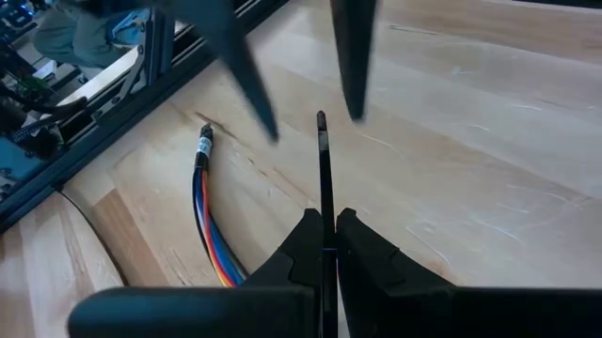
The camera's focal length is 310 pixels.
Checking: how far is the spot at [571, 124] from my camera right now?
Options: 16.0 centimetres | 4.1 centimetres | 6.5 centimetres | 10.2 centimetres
16.0 centimetres
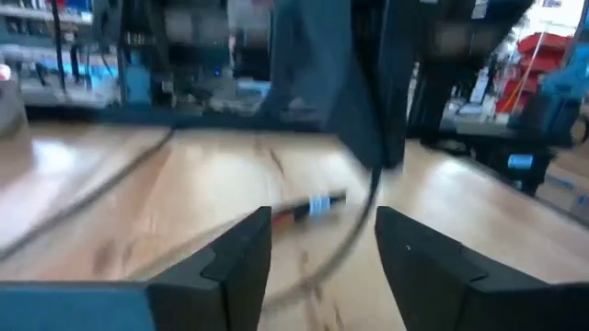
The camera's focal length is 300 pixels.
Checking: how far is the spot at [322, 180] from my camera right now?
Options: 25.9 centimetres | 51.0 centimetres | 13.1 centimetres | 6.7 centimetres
25.9 centimetres
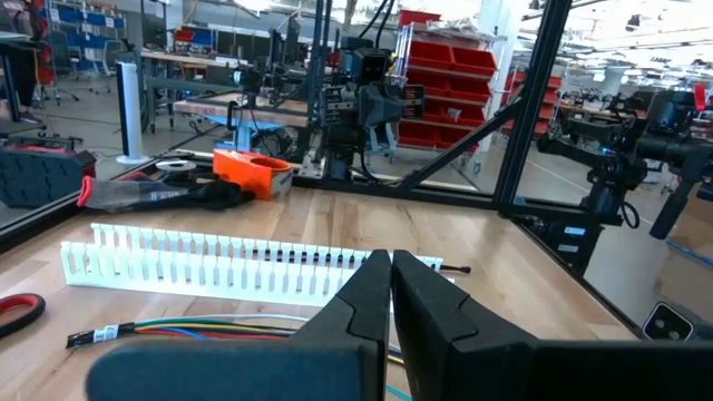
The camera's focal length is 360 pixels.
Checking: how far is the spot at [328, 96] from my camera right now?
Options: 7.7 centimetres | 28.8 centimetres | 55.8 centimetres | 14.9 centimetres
55.8 centimetres
